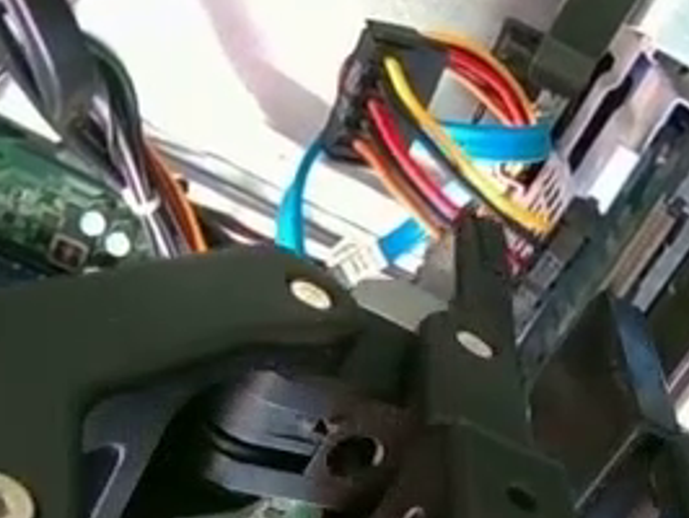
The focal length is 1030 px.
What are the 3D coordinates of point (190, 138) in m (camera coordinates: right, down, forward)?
(-0.050, -0.039, 0.351)

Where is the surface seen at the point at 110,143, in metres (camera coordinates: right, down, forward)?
(-0.058, -0.028, 0.271)

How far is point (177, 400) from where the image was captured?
0.094 metres

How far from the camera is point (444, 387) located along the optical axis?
0.109 m

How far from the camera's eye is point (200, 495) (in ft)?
0.340

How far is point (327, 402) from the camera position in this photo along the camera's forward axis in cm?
10.9

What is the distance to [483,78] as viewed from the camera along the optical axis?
20.9 cm

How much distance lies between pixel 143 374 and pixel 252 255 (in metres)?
0.030

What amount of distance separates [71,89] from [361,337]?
0.430 ft

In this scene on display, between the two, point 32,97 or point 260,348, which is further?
point 32,97

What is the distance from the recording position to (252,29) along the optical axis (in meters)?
0.334

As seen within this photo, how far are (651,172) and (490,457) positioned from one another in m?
0.112

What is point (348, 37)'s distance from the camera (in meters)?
0.331

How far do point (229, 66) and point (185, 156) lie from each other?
34 millimetres

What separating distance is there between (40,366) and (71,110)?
16.0cm

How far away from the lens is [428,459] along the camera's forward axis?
0.097 meters

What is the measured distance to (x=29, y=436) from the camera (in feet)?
0.254

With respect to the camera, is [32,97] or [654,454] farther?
[32,97]

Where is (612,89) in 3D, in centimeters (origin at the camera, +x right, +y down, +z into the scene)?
(5.8, -3.6, 22.0)
